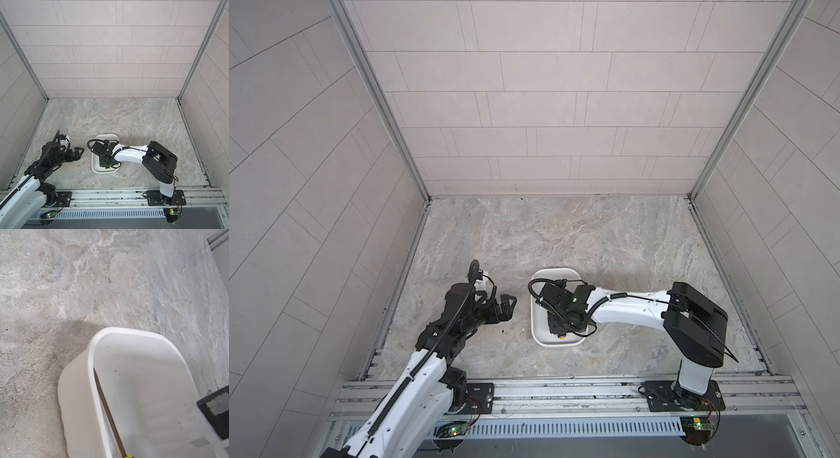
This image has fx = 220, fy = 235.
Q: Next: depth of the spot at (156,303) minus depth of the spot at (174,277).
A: -0.105 metres
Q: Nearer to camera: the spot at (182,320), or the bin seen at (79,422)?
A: the bin seen at (79,422)
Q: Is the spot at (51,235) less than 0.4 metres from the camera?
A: yes
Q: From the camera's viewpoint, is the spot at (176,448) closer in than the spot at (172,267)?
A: yes
